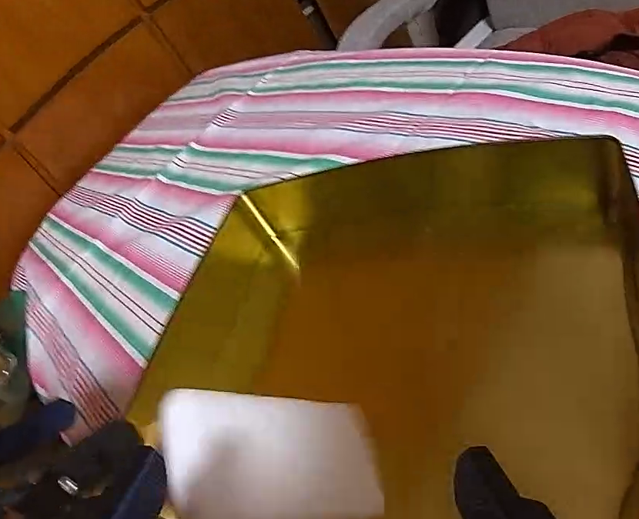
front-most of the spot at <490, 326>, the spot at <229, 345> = the spot at <490, 326>
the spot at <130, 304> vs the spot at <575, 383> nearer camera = the spot at <575, 383>
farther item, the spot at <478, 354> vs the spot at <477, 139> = the spot at <477, 139>
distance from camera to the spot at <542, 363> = 22.1 centimetres
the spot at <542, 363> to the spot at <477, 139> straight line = 20.5 centimetres
